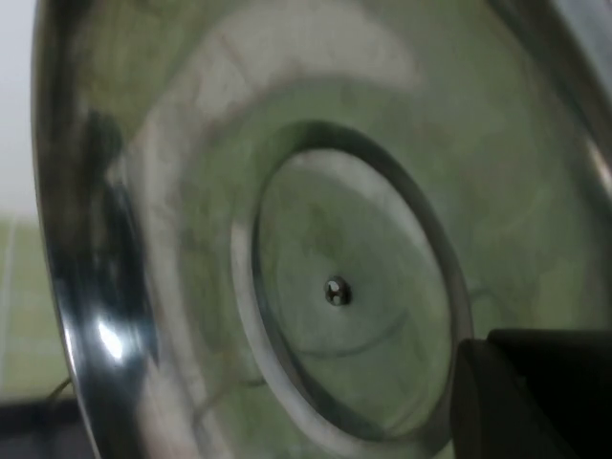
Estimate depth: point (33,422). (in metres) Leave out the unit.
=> 0.369
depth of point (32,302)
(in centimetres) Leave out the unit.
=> 43.4
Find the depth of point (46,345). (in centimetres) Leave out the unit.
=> 41.2
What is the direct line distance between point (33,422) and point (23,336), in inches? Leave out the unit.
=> 2.7
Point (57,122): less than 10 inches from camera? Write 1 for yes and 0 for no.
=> 1
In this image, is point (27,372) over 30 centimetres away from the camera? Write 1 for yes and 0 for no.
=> 1
